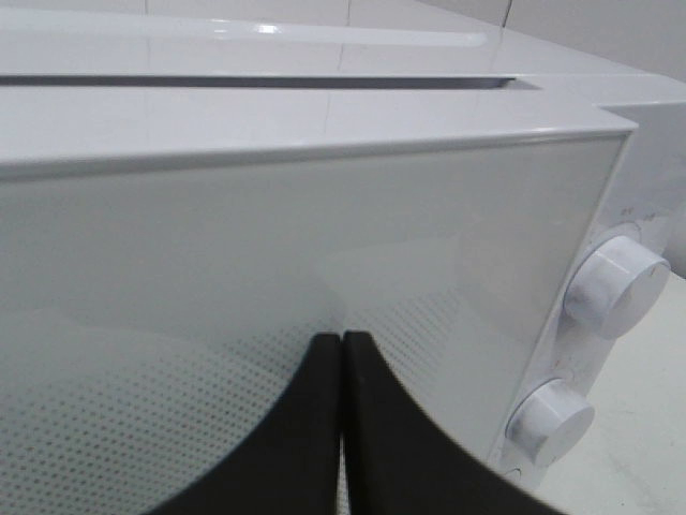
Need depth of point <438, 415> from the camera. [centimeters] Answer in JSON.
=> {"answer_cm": 16.7}
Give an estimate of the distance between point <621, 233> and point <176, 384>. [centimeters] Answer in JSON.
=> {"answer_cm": 16.3}
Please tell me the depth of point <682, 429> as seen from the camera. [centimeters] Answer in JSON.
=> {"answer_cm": 37.3}
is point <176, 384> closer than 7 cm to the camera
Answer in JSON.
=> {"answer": false}
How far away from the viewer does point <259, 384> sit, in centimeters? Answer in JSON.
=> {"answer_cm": 11.7}
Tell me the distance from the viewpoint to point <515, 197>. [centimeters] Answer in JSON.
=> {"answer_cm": 13.2}
